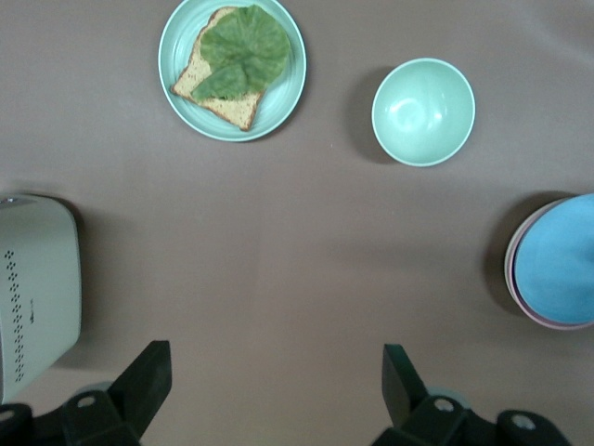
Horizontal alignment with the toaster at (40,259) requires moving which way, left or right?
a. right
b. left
b
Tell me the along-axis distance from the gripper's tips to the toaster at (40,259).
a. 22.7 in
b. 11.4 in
b
